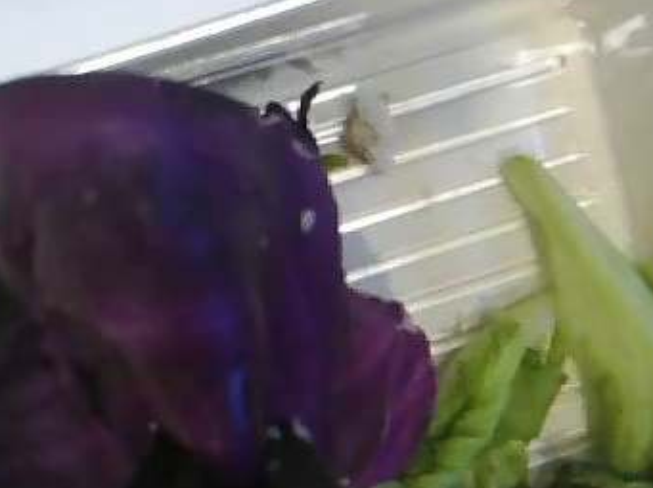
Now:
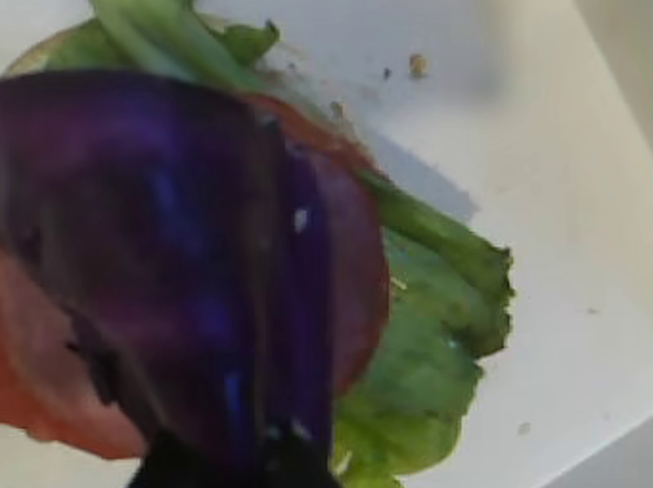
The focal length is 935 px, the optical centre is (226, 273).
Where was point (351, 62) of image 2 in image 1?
out of view
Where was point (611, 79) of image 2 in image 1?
out of view
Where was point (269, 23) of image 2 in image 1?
out of view
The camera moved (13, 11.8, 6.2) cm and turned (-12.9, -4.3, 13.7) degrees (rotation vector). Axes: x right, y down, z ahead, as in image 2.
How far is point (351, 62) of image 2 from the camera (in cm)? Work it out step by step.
Match in image 1: out of view, so can't triangulate
Depth by eye: about 19.2 cm
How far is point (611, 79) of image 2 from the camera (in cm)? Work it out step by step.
Match in image 1: out of view, so can't triangulate
Depth by eye: about 20.0 cm
